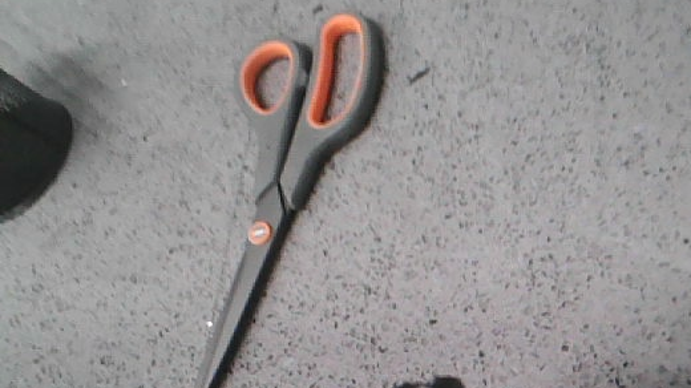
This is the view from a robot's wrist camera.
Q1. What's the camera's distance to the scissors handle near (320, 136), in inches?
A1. 11.6 inches.

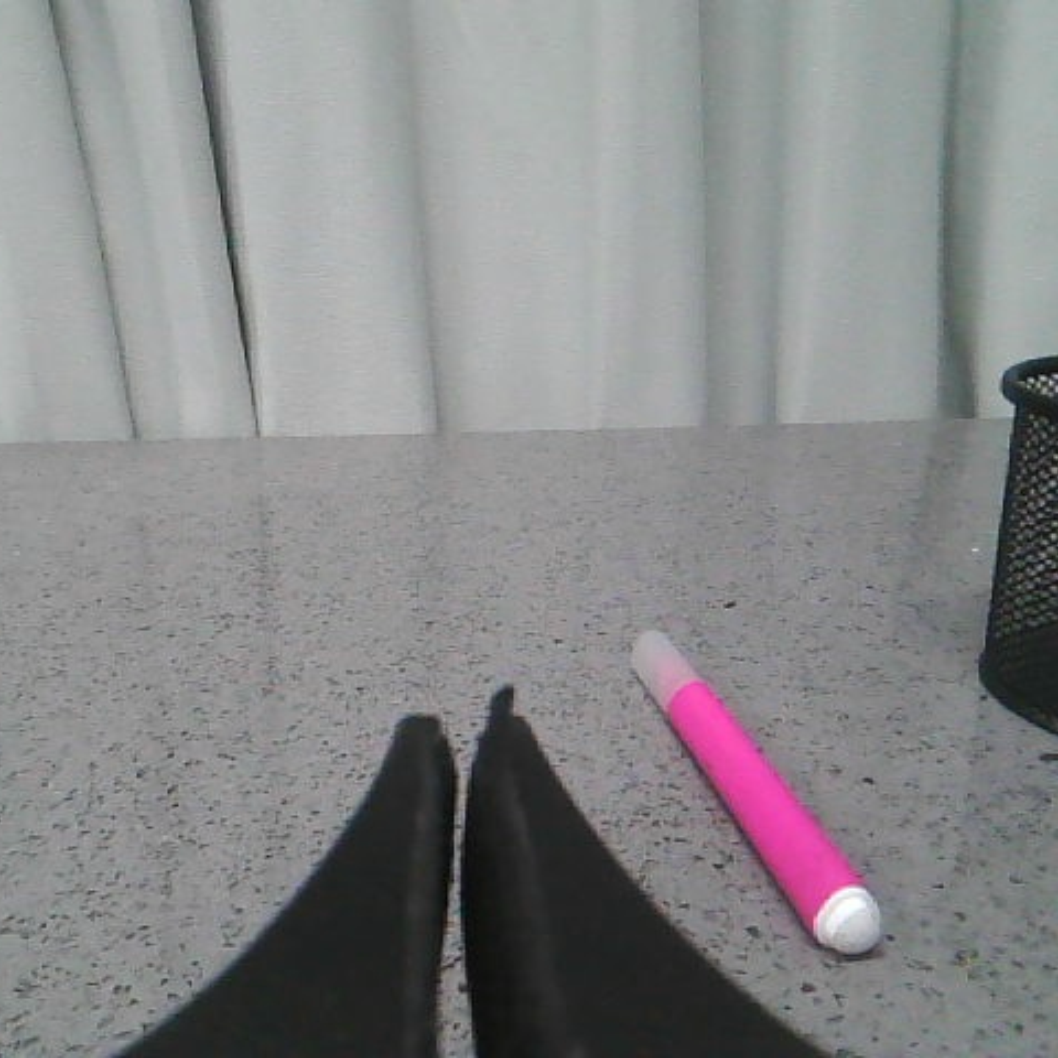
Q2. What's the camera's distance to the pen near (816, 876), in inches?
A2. 9.5 inches.

